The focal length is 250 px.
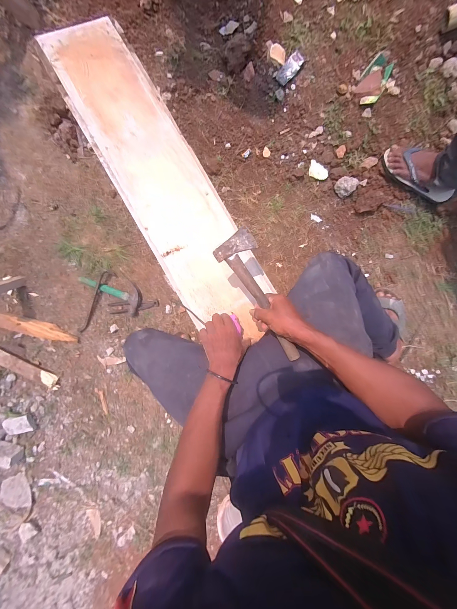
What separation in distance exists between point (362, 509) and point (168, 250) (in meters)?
0.579

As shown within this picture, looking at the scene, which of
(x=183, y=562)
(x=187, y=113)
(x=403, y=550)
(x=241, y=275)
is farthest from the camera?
(x=187, y=113)

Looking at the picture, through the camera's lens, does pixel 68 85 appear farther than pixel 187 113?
No

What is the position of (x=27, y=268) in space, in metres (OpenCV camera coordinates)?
(-0.969, -0.172, 1.180)

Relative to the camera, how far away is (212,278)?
0.632 metres

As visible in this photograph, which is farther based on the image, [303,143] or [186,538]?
[303,143]

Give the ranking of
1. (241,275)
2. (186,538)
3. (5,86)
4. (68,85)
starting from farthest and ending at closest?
(5,86) → (68,85) → (241,275) → (186,538)

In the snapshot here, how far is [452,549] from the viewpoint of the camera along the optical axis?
15.4 cm

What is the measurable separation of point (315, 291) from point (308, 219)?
45.0 centimetres

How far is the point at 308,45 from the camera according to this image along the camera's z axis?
0.881m

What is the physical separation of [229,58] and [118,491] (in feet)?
6.026

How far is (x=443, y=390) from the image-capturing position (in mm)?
873

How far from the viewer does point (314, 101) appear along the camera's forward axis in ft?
2.931

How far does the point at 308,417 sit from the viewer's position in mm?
368

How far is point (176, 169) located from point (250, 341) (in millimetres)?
485

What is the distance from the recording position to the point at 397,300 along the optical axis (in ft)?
2.710

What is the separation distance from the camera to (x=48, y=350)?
1114mm

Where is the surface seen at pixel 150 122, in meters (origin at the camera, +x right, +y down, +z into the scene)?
(-0.209, -0.485, 0.652)

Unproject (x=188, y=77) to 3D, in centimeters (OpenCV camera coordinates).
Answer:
(-15.6, -88.8, 96.1)

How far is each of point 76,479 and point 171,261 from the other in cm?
119.2

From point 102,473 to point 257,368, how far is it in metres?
1.069

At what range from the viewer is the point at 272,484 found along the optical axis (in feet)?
1.021

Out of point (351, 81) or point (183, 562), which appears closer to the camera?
point (183, 562)
